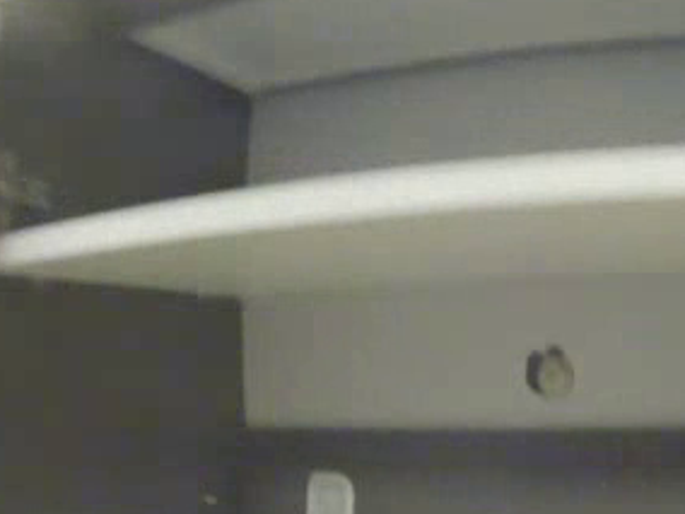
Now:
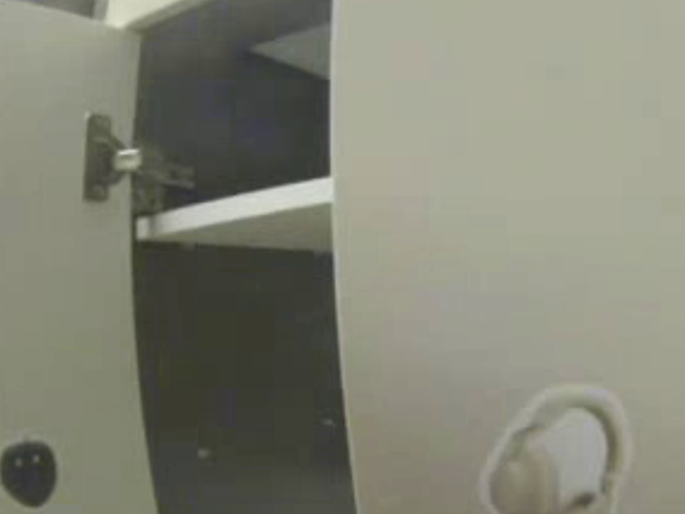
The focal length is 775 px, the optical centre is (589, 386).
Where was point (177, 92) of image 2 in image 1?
[35, 85]
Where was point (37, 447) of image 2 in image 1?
out of view
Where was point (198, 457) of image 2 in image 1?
out of view
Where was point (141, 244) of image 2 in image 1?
out of view
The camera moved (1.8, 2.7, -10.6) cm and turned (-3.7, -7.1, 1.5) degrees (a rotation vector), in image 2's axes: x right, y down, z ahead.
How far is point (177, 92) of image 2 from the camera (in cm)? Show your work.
Same point in image 1: (35, 85)
Lens distortion: too large to triangulate
Estimated depth ≈ 44.9 cm
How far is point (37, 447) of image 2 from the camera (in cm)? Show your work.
Same point in image 1: out of view, so can't triangulate
Estimated depth ≈ 35.0 cm
